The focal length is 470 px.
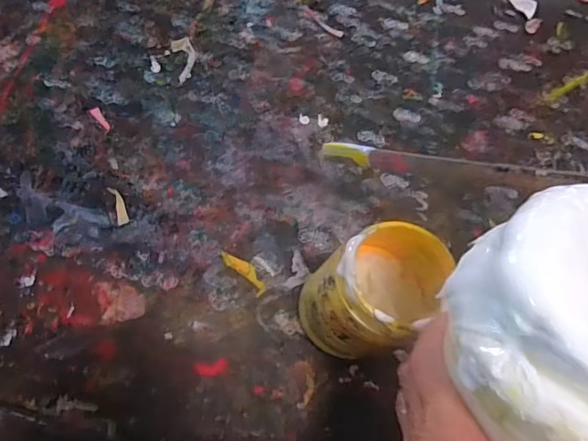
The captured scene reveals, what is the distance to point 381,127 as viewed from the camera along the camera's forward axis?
2.073 feet

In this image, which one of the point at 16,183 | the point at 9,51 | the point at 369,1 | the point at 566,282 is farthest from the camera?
the point at 369,1

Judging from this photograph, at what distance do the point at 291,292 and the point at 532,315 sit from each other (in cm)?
28.6

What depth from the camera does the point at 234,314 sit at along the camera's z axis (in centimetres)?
48.8

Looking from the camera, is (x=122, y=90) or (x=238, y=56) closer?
(x=122, y=90)

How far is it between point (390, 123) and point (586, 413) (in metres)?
0.444

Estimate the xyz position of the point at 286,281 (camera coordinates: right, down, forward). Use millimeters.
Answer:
(-13, 65, 516)

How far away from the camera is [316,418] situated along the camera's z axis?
1.566ft

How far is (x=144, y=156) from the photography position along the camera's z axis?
1.747 feet

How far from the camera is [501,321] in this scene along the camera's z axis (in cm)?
26.7

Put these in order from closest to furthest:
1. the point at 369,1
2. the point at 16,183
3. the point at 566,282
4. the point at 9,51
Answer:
the point at 566,282, the point at 16,183, the point at 9,51, the point at 369,1

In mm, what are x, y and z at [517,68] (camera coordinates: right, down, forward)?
(297, -213, 728)

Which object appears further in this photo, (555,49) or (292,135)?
(555,49)

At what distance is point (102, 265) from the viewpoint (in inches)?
18.52

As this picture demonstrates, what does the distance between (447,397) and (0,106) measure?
1.805ft

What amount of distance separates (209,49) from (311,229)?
28.4 centimetres

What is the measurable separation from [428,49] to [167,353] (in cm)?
54.3

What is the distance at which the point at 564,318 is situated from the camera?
0.248 metres

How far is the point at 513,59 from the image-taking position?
0.735m

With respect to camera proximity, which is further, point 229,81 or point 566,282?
point 229,81

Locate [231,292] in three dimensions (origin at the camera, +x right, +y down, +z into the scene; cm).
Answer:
(-7.0, 7.6, 49.6)

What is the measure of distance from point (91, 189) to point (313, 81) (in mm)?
324

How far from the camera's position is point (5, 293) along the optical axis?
436 mm
